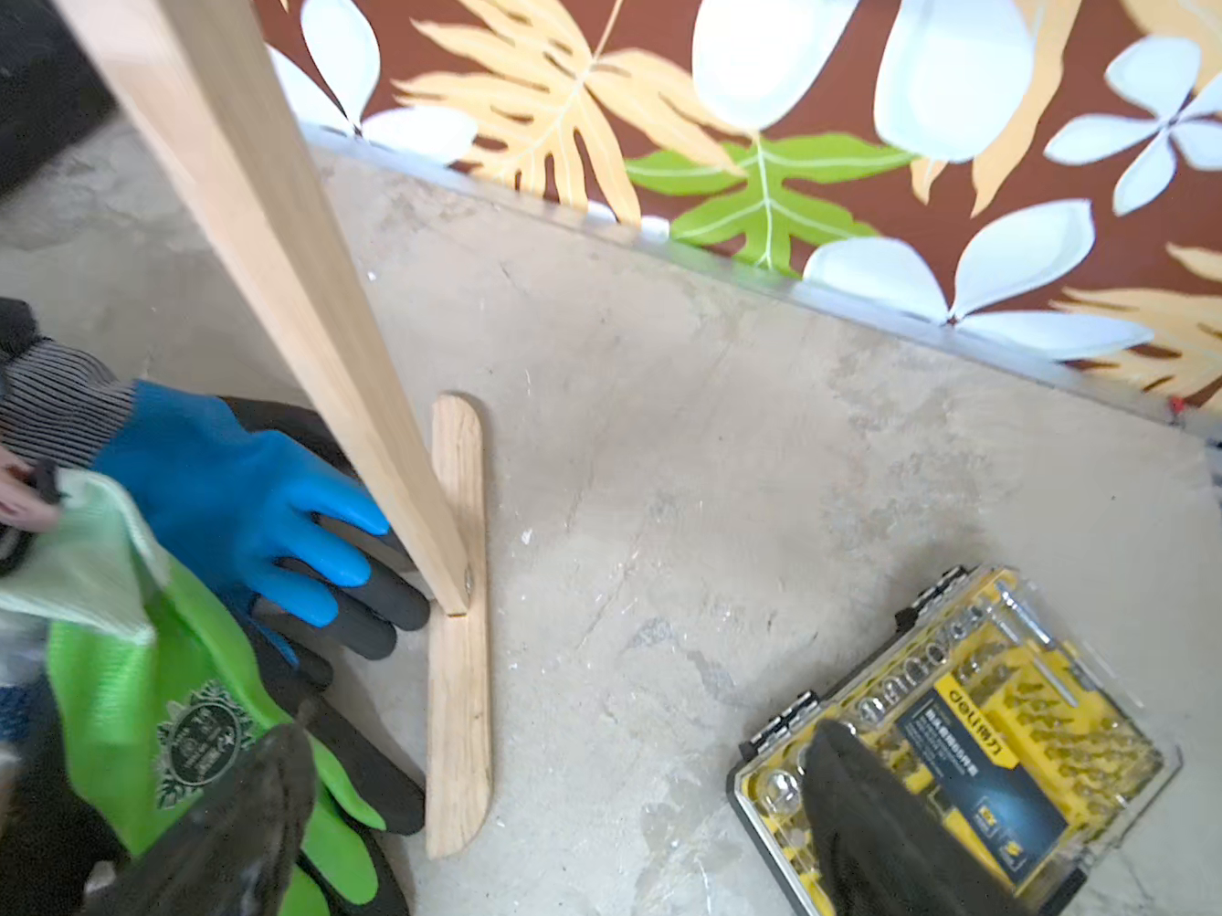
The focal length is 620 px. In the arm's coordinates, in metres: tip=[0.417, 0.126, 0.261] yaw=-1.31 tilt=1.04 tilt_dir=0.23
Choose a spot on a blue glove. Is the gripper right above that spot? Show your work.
Blue glove: at (229, 490)
Spot straight below the gripper: (522, 808)
Error right in the image ≈ -0.148 m
Error up in the image ≈ 0.120 m
Image right, in the arm's axes = (cos(yaw), sin(yaw)) = (cos(-1.31), sin(-1.31)) = (0.258, -0.966)
Image up, in the arm's axes = (-sin(yaw), cos(yaw)) = (0.966, 0.258)
Move = error right × image right + error up × image up = -0.148 × (0.258, -0.966) + 0.120 × (0.966, 0.258) = (0.078, 0.174) m
New position = tip + move = (0.417, 0.126) + (0.078, 0.174) = (0.495, 0.300) m
Length of the move = √(0.078² + 0.174²) = 0.191 m
Lined up (within 0.02 m)? 0.191 ≥ 0.02, so no
